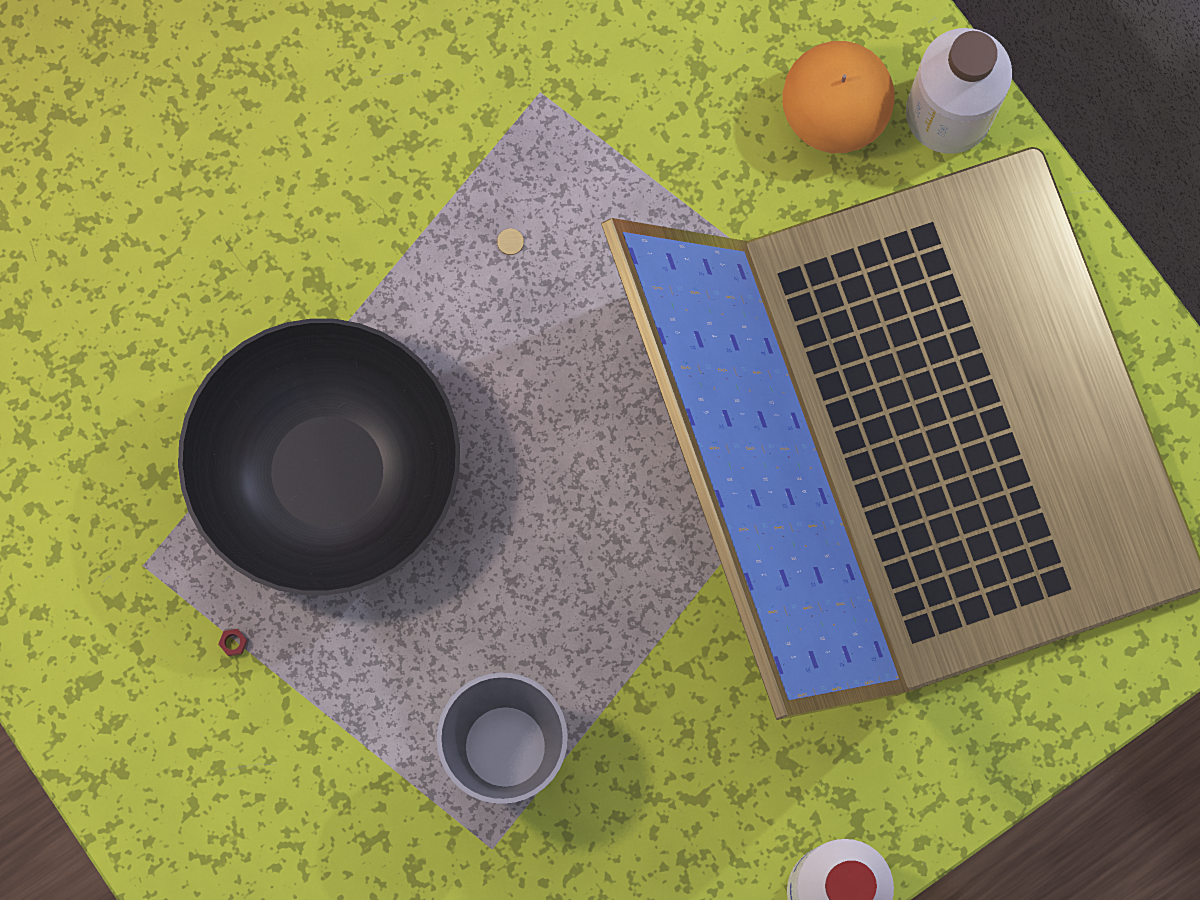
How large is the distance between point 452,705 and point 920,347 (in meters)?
0.396

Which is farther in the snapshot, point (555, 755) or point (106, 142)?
point (106, 142)

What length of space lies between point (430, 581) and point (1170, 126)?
707 mm

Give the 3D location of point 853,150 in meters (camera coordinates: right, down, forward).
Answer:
(0.169, -0.200, 1.839)

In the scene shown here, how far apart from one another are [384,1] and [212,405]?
0.313 meters

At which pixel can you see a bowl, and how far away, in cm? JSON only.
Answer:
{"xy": [319, 456], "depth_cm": 182.5}

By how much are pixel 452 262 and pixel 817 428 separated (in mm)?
270

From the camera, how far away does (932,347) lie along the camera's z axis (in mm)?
1831

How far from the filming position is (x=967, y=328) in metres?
1.834

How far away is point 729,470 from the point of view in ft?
5.506

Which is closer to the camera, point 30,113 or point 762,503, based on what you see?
point 762,503

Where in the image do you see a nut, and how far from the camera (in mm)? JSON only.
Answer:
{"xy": [226, 636], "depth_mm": 1798}

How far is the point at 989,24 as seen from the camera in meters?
2.331

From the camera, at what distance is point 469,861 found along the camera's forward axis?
178.0 cm

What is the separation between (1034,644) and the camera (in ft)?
5.892

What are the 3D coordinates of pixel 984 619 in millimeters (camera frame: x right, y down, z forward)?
(251, 111, 1799)

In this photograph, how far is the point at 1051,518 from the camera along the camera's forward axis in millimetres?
1811

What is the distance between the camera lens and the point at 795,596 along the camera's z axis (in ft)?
5.548
